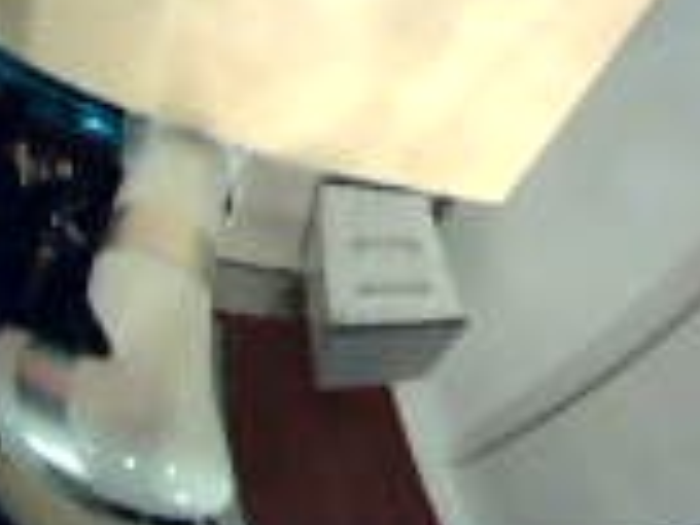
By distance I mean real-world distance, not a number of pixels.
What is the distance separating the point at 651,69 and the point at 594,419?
0.827 m

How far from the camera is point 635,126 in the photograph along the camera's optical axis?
0.635 meters

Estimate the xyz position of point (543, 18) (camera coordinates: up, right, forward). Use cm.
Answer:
(19.5, 14.8, 24.7)

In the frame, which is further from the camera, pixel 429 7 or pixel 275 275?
pixel 275 275

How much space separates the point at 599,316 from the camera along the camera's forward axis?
2.615 feet

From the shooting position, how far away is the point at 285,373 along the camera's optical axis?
1.575 metres

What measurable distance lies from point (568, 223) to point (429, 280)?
467mm

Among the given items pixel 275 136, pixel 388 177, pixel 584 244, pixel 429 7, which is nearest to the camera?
pixel 429 7

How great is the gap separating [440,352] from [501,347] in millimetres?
242

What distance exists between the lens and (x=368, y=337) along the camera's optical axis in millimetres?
1143

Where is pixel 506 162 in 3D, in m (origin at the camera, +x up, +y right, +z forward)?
(0.101, 0.164, 0.392)

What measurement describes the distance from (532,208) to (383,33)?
0.833 meters

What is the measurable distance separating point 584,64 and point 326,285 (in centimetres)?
93.9

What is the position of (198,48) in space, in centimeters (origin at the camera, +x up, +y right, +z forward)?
(14.3, -12.9, 28.3)

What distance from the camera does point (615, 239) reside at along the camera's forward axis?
73.2 centimetres

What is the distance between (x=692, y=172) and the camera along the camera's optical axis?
1.748 feet

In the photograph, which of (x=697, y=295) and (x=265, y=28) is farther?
(x=697, y=295)

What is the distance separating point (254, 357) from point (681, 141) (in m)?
1.531

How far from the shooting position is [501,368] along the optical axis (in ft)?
3.726

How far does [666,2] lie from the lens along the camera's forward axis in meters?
0.490

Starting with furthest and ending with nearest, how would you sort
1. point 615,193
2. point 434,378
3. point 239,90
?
point 434,378 > point 615,193 > point 239,90

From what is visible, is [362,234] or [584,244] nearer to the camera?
[584,244]

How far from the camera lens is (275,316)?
1746 millimetres
